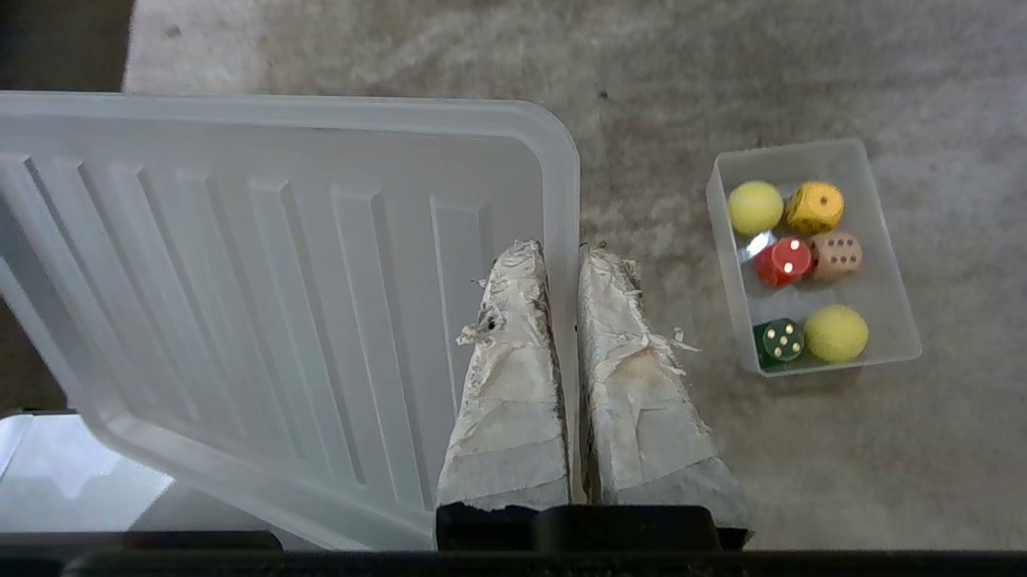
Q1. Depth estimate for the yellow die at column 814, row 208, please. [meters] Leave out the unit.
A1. 0.625

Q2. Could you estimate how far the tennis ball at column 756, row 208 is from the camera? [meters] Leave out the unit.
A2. 0.624

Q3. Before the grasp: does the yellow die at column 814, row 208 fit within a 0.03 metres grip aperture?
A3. No

